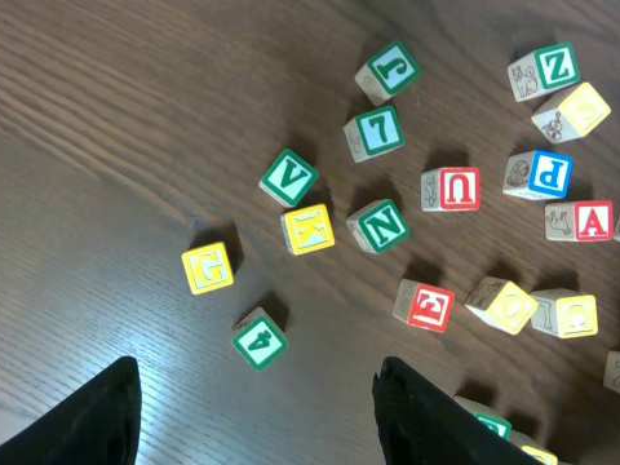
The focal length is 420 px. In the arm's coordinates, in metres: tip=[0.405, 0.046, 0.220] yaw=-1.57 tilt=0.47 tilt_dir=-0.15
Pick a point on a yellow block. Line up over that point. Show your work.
Yellow block: at (207, 265)
Going straight down, the gripper lands at: (230, 283)
Gap right in the image ≈ -0.016 m
Gap up in the image ≈ 0.012 m
Image right, in the arm's axes = (cos(yaw), sin(yaw)) = (cos(-1.57), sin(-1.57)) = (0.001, -1.000)
Image up, in the arm's axes = (-sin(yaw), cos(yaw)) = (1.000, 0.001)
Move = gap right × image right + gap up × image up = -0.016 × (0.001, -1.000) + 0.012 × (1.000, 0.001) = (0.012, 0.016) m
Goal = tip + move = (0.405, 0.046) + (0.012, 0.016) = (0.417, 0.062) m
Length of the move = √(0.012² + 0.016²) = 0.02000 m
Already lined up (within 0.02 m)? 0.02000 ≥ 0.02, so no
